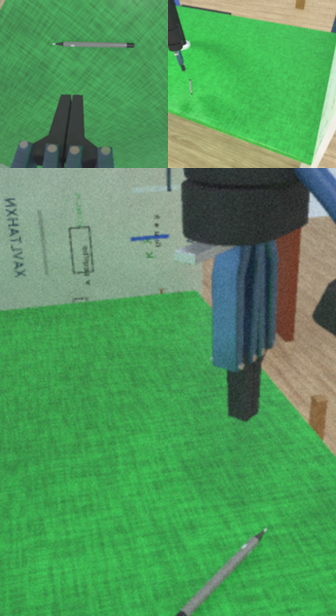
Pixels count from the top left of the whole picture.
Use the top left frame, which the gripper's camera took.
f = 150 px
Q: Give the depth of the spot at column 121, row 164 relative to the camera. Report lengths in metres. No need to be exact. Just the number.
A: 0.46
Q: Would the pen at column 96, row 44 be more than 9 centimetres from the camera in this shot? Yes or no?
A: Yes.
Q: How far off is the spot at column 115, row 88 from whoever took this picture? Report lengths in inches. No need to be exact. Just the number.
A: 11
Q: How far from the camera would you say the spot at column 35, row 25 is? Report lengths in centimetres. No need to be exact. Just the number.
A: 22
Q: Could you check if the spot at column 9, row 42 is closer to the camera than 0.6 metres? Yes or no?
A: Yes.
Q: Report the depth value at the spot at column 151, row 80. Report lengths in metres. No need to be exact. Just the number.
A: 0.27
